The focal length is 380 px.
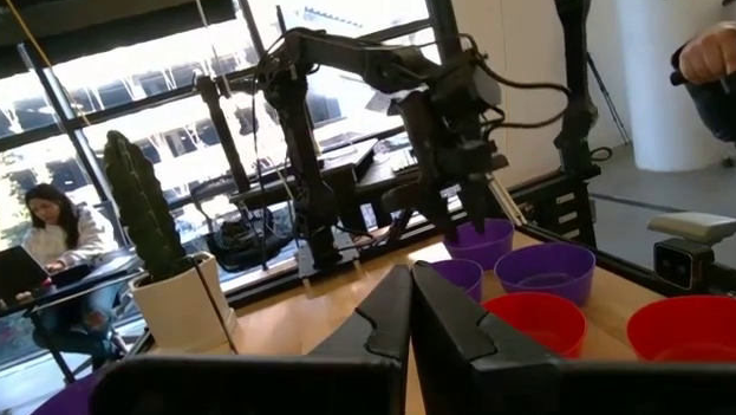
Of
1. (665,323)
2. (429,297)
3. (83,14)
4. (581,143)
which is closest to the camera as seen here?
(429,297)

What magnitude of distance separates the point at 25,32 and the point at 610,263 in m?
3.120

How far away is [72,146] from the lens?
273.4 cm

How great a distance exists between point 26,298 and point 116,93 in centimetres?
167.8

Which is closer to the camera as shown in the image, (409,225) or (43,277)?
(409,225)

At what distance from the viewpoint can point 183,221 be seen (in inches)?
120.33

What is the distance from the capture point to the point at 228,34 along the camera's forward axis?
278.5 cm

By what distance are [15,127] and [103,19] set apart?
101.0cm

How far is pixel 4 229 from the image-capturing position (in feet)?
8.993

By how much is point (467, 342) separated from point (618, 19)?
3622 mm

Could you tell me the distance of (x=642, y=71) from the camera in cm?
279.7

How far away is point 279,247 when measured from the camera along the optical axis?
248.4cm

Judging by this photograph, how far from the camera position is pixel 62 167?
276.2 cm

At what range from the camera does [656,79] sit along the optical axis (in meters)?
2.747

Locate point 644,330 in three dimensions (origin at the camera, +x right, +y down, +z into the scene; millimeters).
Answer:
(249, 111, 336)

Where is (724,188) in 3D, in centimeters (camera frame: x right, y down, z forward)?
(239.7, -12.7, 249.9)

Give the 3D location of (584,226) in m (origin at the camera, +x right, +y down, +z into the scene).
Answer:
(0.503, 0.044, 0.874)

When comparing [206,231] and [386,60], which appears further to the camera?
[206,231]

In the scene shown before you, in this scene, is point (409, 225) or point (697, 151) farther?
point (697, 151)

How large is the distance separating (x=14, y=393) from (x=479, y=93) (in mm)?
3113

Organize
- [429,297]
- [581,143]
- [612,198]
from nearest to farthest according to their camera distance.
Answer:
[429,297] < [581,143] < [612,198]

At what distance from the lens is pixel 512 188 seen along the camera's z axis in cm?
88.8

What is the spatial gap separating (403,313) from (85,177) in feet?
11.227
